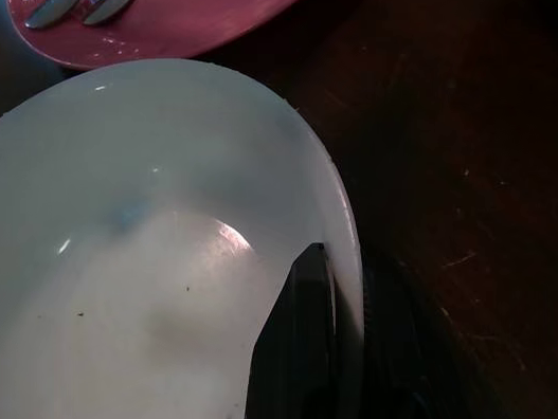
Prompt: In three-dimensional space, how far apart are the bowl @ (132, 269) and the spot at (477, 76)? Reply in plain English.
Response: The 3D distance between the bowl @ (132, 269) and the spot at (477, 76) comes to 12.4 cm.

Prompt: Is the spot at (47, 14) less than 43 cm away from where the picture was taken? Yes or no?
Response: yes

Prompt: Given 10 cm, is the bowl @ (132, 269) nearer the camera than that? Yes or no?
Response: no

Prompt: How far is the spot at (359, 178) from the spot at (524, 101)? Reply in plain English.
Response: The straight-line distance between the spot at (359, 178) and the spot at (524, 101) is 5.3 cm.

